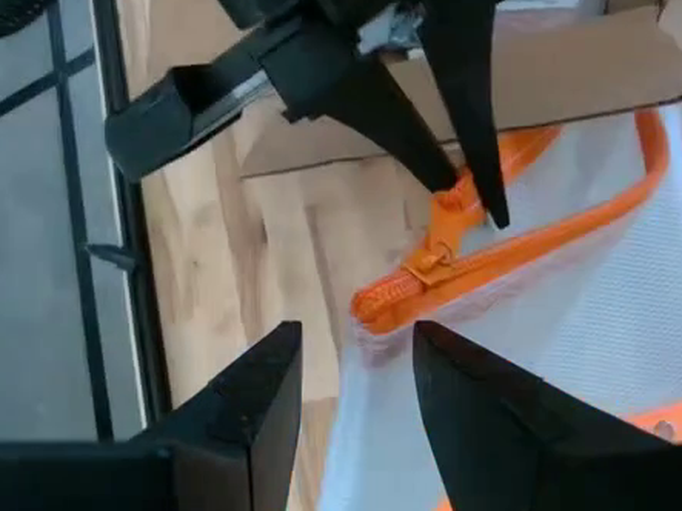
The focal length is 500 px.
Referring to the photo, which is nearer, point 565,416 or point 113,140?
point 565,416

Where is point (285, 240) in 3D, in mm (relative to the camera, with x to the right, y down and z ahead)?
(-53, -14, 469)

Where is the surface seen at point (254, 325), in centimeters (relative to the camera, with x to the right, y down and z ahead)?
(-8.2, 6.6, 46.9)

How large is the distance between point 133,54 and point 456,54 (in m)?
0.550

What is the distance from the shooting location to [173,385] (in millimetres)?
492

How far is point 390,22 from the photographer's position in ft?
0.483

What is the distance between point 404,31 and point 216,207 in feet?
1.259

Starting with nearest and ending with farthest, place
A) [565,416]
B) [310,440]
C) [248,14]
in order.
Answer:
1. [565,416]
2. [248,14]
3. [310,440]

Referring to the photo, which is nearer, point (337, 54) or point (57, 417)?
point (337, 54)

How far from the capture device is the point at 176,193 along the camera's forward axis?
52.5 cm

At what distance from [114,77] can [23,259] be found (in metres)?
1.678

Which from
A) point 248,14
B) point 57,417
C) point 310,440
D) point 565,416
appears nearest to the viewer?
point 565,416

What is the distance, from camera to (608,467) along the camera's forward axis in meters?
0.048

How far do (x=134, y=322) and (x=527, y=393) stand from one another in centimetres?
49.3

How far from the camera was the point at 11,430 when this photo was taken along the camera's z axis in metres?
1.797

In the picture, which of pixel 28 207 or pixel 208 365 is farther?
pixel 28 207

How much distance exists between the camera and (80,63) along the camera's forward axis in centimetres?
194.5

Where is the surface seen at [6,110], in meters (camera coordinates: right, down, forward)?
(-1.454, -0.633, 2.091)

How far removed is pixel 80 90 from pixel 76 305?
853 millimetres

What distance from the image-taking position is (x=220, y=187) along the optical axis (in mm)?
505

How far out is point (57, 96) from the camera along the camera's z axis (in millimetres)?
1970

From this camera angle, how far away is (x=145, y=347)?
491mm

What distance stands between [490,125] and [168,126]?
0.316ft
